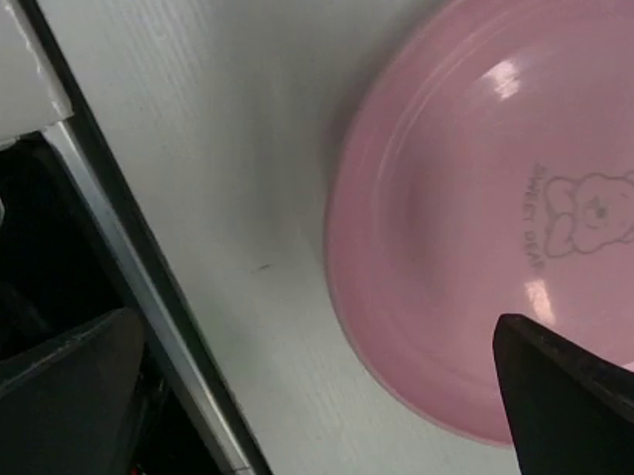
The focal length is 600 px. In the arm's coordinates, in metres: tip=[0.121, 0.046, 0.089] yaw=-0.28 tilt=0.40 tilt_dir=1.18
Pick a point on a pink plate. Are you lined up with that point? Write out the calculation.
Pink plate: pixel (594, 151)
Spot straight below the gripper: (315, 199)
Error right in the image ~ 0.098 m
Error up in the image ~ 0.019 m
Image right, in the arm's axes = (cos(yaw), sin(yaw)) = (cos(-0.28), sin(-0.28)) = (0.961, -0.276)
Image up, in the arm's axes = (-sin(yaw), cos(yaw)) = (0.276, 0.961)
Move = error right * image right + error up * image up = 0.098 * (0.961, -0.276) + 0.019 * (0.276, 0.961) = (0.099, -0.009) m
New position = tip + move = (0.121, 0.046) + (0.099, -0.009) = (0.220, 0.037) m
Distance to move = sqrt(0.099**2 + (-0.009)**2) = 0.099 m
Lined up (within 0.02 m)? 0.099 >= 0.02, so no
